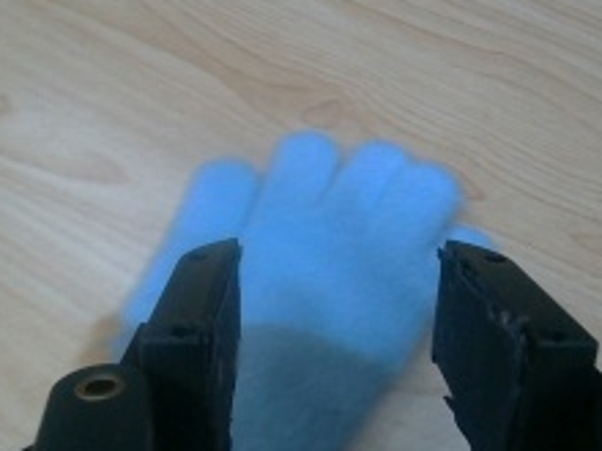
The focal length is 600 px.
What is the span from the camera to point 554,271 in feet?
0.574

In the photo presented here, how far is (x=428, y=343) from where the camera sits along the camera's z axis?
160 mm

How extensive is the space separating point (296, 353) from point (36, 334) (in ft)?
0.233

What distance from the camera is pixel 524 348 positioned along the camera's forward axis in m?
0.073

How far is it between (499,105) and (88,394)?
0.179 m

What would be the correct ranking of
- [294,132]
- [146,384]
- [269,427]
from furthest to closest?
[294,132]
[269,427]
[146,384]

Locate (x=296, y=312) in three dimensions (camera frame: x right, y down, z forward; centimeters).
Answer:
(-0.1, 2.3, 15.2)

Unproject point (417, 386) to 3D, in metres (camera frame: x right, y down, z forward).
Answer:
(0.030, 0.042, 0.154)

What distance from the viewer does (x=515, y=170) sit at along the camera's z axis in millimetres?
194

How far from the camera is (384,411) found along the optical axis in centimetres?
15.0

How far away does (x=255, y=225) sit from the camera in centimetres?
16.9

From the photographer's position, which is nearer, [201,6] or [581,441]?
[581,441]

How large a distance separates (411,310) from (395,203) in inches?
1.29

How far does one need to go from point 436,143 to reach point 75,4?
0.143 metres

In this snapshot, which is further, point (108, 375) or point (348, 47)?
point (348, 47)

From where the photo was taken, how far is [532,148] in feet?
0.654

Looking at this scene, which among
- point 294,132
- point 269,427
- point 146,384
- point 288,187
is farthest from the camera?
point 294,132

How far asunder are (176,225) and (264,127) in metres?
0.048

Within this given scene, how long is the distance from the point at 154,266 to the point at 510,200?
0.110 metres

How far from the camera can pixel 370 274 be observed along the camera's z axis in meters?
0.159

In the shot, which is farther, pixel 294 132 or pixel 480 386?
pixel 294 132

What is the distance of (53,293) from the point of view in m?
0.162

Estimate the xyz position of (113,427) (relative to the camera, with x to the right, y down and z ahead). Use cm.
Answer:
(-2.0, 2.2, 6.2)
